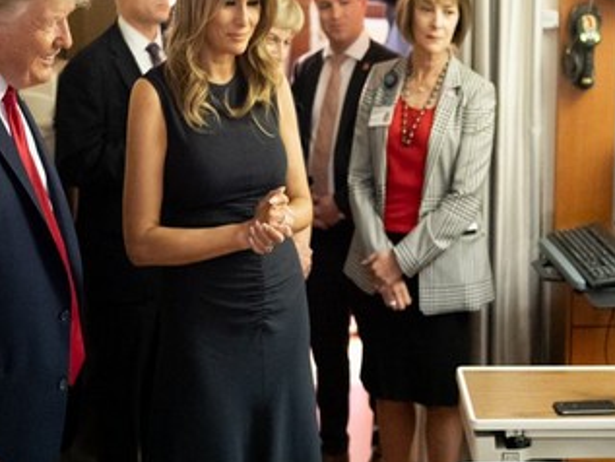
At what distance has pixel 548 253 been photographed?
389 centimetres

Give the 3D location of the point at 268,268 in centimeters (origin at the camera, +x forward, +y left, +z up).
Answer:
(298, 8, -8)

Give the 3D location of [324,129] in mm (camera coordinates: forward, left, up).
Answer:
(4075, -49, 288)

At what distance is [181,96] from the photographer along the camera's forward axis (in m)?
2.88

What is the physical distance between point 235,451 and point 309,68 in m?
1.51

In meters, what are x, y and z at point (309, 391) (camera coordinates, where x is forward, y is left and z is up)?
(3.11, 0.00, -0.34)

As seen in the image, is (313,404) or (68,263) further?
(313,404)

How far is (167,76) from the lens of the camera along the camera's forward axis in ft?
9.54

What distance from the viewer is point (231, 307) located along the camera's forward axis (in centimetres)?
297

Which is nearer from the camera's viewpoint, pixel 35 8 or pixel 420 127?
pixel 35 8

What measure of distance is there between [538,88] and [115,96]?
3.97ft

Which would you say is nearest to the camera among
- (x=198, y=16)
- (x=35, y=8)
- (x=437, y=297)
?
(x=35, y=8)

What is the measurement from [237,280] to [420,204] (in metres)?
0.86

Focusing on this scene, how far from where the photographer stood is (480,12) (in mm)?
4055

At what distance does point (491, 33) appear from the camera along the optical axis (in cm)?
407

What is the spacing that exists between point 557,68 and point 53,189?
80.3 inches

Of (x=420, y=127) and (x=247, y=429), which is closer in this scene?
(x=247, y=429)

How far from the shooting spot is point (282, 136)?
10.1 feet

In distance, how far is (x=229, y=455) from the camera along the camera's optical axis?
300 cm

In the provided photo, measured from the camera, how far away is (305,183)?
315cm

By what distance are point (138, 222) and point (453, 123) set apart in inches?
41.8

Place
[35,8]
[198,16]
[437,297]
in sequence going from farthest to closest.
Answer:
[437,297] → [198,16] → [35,8]

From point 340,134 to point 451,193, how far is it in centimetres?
48
